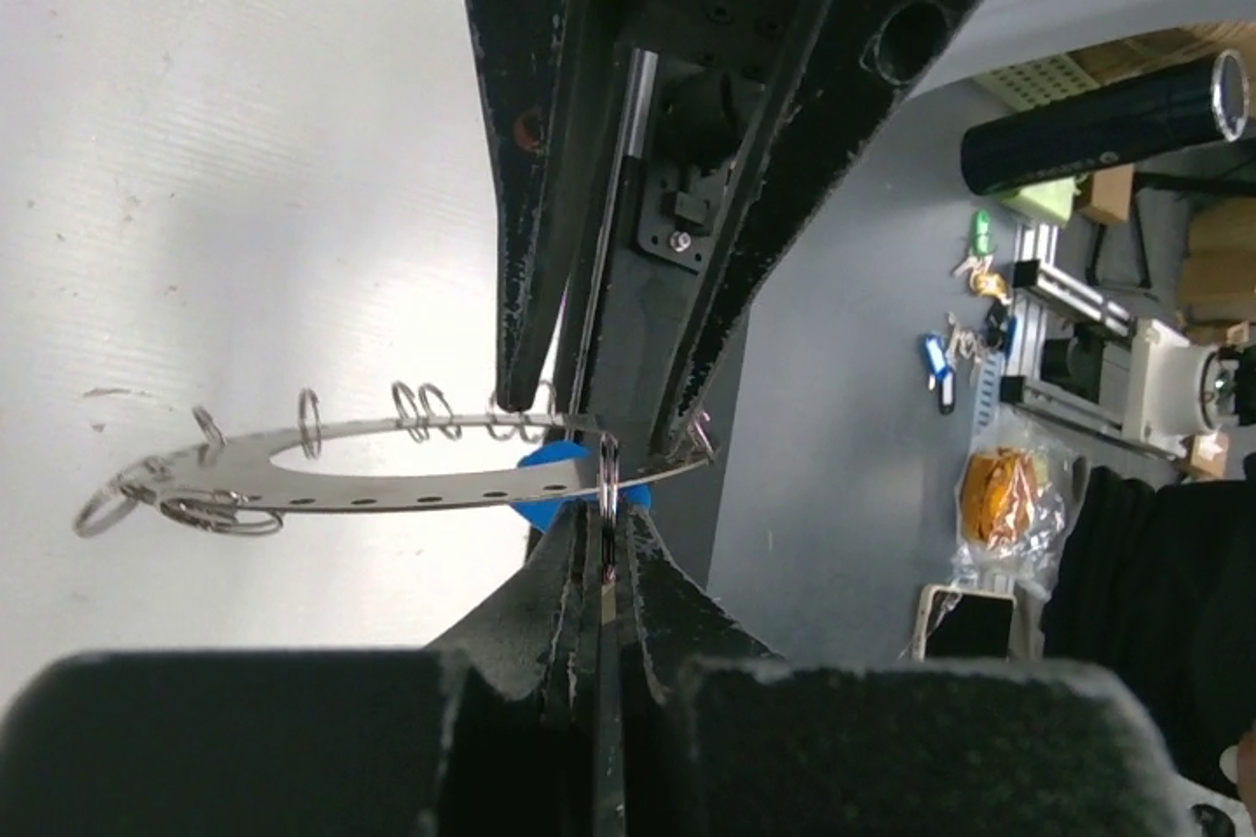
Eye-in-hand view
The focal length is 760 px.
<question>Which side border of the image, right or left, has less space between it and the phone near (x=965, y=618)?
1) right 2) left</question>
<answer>1</answer>
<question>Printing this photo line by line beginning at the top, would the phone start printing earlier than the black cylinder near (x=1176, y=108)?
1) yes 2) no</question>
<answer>2</answer>
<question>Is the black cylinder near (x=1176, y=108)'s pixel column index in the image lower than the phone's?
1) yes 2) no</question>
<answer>2</answer>
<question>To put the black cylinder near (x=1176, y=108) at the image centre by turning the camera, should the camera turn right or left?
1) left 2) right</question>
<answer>2</answer>
